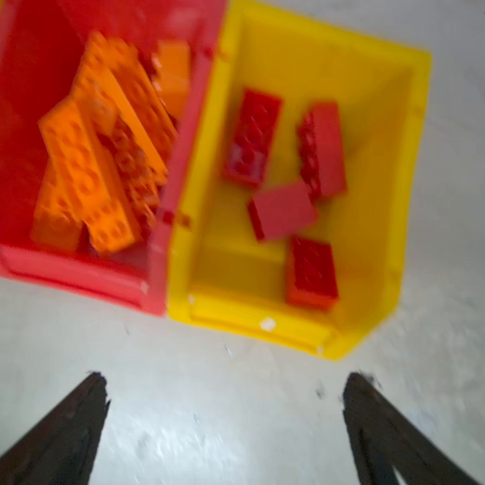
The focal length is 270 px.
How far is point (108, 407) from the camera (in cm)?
20.5
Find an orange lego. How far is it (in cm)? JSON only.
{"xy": [171, 56], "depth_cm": 17.8}
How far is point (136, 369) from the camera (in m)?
0.209
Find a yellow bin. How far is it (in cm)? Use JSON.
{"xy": [287, 56], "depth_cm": 16.8}
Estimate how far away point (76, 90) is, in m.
0.182
